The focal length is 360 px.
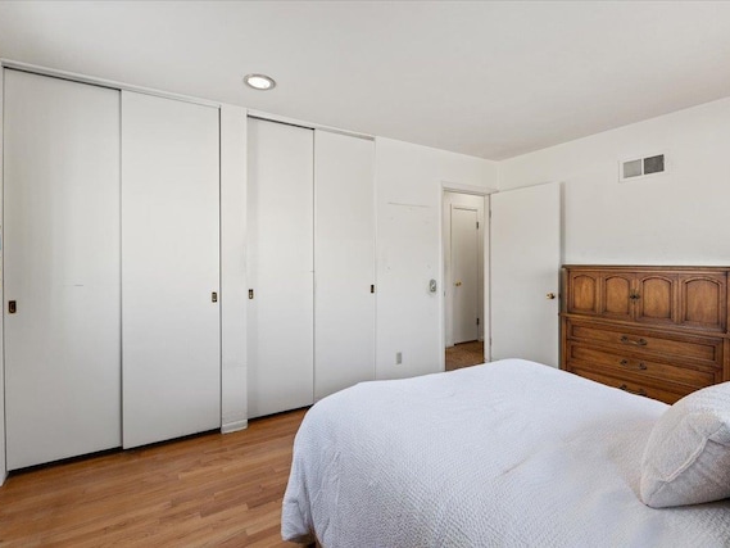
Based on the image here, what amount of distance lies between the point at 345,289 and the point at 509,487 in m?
2.37

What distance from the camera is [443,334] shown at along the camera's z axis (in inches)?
148

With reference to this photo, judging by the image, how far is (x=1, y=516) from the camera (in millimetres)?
1671

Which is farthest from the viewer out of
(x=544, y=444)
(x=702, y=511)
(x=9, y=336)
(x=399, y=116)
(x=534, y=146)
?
(x=534, y=146)

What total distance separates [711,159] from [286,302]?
128 inches

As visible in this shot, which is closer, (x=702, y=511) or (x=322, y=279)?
(x=702, y=511)

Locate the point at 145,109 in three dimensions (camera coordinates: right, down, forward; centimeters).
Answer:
(-145, -108, 230)

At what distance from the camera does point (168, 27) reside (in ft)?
5.55

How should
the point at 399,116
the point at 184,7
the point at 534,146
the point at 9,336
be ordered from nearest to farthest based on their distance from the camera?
the point at 184,7
the point at 9,336
the point at 399,116
the point at 534,146

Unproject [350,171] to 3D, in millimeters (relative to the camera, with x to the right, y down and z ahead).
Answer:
(-132, -910, 3179)

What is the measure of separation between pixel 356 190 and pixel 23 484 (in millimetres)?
2951

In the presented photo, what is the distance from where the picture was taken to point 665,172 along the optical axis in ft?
9.37

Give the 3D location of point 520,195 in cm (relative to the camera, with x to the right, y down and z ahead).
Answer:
(158, -80, 374)

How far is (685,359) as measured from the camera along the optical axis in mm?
2402

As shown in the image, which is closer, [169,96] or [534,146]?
[169,96]

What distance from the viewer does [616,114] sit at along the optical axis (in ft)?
9.28

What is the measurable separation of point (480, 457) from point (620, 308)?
2335 millimetres

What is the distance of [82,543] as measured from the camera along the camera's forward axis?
1.53 m

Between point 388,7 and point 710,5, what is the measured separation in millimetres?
1415

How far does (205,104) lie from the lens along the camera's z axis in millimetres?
2475

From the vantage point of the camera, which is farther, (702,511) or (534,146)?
(534,146)

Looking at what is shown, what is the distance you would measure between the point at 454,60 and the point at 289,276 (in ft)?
6.15

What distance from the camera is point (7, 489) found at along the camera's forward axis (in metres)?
1.88
